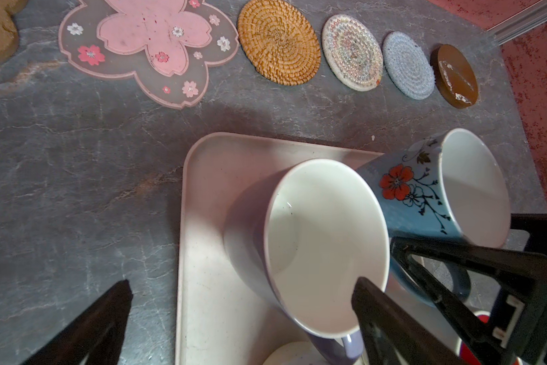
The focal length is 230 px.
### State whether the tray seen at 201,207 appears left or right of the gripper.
left

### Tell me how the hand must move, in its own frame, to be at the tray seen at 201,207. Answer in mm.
32 left, then 27 down, then 91 forward

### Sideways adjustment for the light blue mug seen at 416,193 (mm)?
128 right

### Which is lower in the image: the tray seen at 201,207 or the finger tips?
the finger tips

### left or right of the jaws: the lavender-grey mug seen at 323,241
right

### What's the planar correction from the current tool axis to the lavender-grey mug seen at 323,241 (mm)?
67 right, then 46 down

